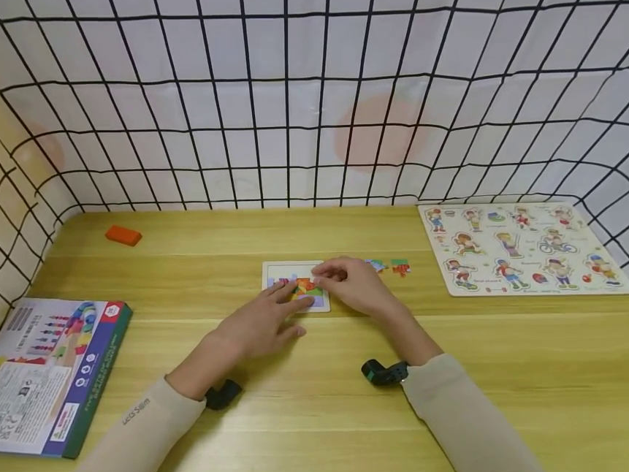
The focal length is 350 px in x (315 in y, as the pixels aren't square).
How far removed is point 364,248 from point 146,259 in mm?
389

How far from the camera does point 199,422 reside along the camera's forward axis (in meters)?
0.428

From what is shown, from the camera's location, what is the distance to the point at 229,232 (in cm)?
66.3

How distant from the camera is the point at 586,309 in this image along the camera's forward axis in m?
0.594

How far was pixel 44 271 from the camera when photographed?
0.565 metres

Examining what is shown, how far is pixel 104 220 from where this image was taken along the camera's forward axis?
0.649 meters

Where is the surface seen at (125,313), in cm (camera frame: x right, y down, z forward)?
(-28.7, 13.1, 50.6)

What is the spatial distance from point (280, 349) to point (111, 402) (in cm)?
24.1

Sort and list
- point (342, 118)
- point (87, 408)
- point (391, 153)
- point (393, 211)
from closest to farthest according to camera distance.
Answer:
point (87, 408) → point (342, 118) → point (391, 153) → point (393, 211)

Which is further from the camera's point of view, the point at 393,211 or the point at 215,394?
the point at 393,211

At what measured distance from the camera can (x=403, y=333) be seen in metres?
0.472

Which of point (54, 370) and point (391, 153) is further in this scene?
point (391, 153)

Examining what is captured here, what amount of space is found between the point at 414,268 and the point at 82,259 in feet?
1.910

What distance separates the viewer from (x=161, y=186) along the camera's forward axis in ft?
2.140

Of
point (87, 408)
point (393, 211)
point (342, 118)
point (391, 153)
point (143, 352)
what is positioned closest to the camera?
point (87, 408)

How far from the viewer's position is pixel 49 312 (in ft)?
1.580

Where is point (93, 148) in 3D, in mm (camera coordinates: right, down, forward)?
(-376, -165, 568)

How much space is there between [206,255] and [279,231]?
0.485 ft

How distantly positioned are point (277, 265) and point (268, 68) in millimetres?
337

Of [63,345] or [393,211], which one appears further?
[393,211]

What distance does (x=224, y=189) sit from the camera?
2.168ft

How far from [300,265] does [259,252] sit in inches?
3.14

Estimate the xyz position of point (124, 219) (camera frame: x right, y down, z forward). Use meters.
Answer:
(-0.373, -0.037, 0.660)
